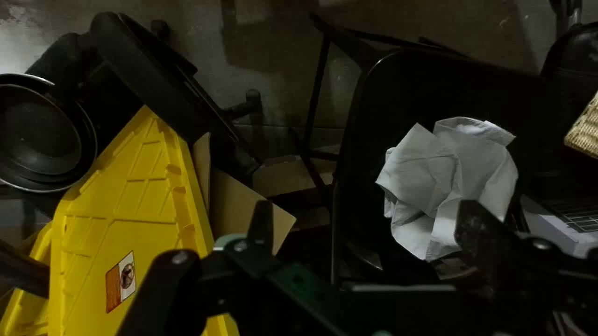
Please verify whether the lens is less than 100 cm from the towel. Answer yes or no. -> Yes
